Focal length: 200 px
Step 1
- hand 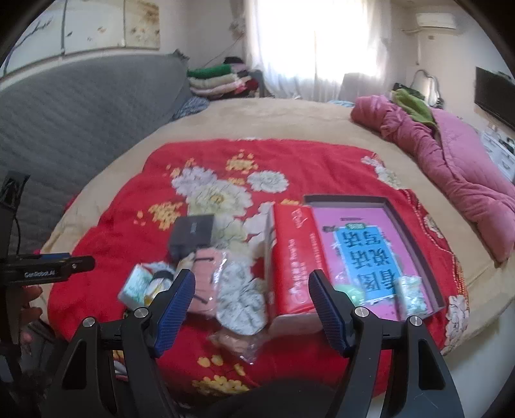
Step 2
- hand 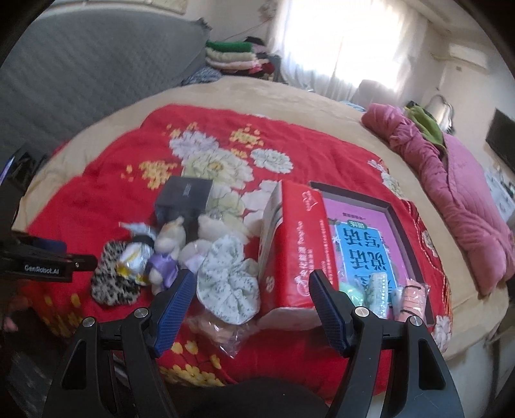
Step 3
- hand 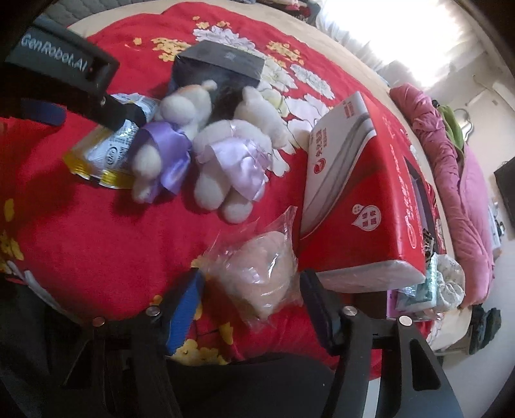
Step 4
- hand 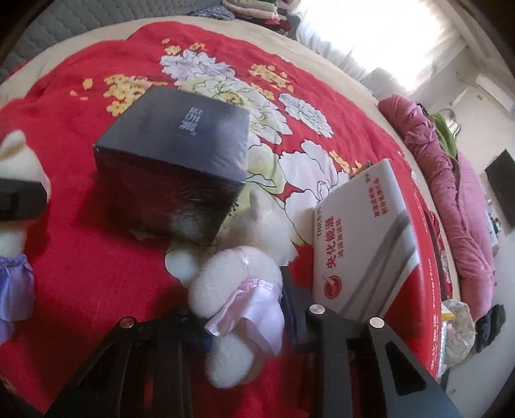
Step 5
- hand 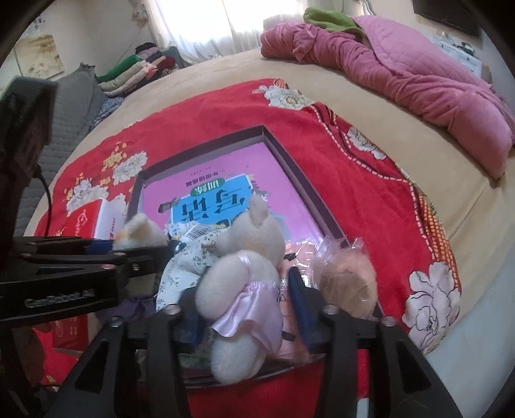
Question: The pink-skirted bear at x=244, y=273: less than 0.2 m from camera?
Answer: yes

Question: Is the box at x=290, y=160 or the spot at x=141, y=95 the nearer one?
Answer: That's the box at x=290, y=160.

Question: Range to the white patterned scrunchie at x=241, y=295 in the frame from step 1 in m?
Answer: Maybe 0.252 m.

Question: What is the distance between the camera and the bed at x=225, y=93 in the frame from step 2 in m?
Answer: 0.923 m, roughly.

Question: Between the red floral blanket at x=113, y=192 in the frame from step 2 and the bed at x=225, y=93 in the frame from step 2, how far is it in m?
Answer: About 0.900 m.

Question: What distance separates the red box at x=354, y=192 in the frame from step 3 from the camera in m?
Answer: Roughly 0.118 m.

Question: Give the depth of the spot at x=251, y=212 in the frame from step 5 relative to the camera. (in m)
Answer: 0.113 m, roughly.

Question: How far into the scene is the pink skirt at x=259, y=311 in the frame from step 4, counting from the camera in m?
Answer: The camera is 0.074 m from the pink skirt at x=259, y=311 in the frame from step 4.

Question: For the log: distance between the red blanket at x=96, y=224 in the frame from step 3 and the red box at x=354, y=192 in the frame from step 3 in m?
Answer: Somewhere around 0.171 m.

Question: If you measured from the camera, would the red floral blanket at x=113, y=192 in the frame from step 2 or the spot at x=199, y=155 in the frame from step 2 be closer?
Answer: Should be the red floral blanket at x=113, y=192 in the frame from step 2.

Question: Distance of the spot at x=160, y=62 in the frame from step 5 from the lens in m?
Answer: It's roughly 1.497 m from the lens.

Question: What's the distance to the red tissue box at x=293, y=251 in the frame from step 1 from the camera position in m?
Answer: It's about 0.243 m away.

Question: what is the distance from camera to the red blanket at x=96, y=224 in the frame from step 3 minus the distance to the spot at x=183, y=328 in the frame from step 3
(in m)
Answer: That's about 0.025 m.

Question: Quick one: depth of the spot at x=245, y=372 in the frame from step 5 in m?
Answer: 0.074 m, roughly.

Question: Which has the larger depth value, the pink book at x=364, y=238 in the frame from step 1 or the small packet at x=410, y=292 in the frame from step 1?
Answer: The pink book lies farther out.

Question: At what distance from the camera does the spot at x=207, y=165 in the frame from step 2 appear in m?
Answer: 0.419 m, roughly.

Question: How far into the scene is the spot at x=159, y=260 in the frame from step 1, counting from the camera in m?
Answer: 0.338 m, roughly.

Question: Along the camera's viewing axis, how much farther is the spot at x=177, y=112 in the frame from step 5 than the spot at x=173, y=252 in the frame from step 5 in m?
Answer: Looks like 0.342 m.

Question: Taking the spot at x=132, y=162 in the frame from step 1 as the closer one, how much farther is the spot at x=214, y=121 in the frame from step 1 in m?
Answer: Something like 0.330 m.

